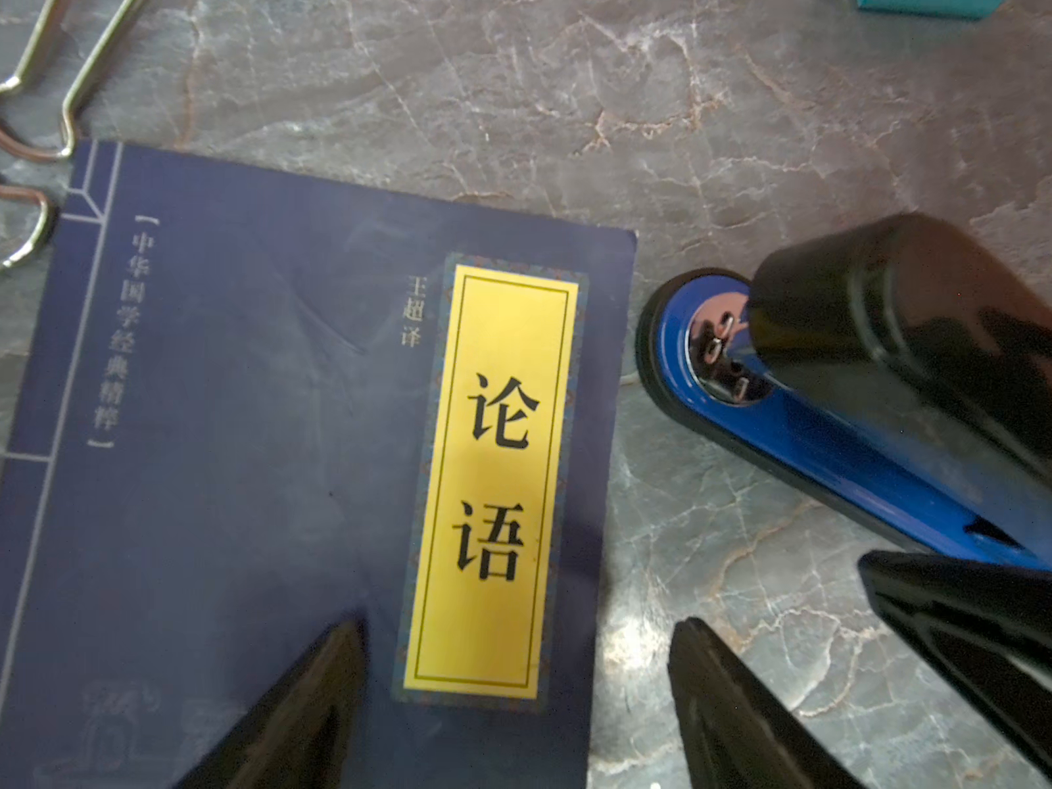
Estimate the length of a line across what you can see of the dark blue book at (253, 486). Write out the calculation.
Actual span ≈ 13.5 cm
Opposite edges: (5, 463), (604, 519)
Span in pixels = √((604 - 5)² + (519 - 463)²) = 602 px
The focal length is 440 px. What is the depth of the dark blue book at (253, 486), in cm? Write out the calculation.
Depth = focal length × actual span / span in pixels = 440 × 13.5 / 602 = 9.9 cm
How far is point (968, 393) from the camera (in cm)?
6.9
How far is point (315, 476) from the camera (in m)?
0.103
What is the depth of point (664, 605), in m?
0.119
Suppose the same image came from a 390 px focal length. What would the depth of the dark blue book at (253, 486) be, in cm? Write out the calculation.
Depth = focal length × actual span / span in pixels = 390 × 13.5 / 602 = 8.7 cm
